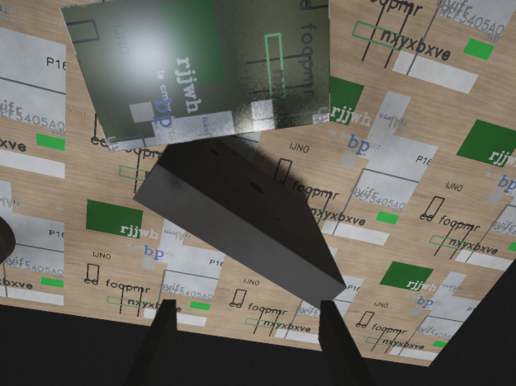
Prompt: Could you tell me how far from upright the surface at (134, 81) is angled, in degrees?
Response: 90 deg.

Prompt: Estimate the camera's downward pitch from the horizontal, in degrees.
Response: 63 deg.

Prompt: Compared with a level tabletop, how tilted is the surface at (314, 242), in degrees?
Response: 90 deg.

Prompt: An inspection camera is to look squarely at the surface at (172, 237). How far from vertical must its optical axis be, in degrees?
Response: 0 deg.

